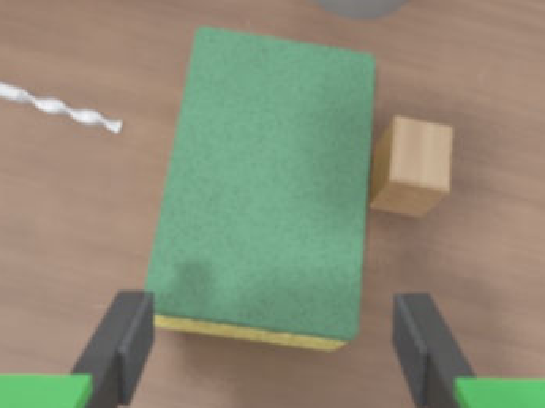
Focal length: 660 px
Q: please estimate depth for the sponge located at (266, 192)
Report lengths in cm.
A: 24.0 cm
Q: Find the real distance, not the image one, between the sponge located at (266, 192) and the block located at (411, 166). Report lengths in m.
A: 0.057 m
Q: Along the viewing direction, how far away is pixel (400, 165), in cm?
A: 24.9 cm
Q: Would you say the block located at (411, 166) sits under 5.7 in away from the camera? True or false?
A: false
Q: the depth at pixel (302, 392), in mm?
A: 257 mm
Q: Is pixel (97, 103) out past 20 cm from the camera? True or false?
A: true
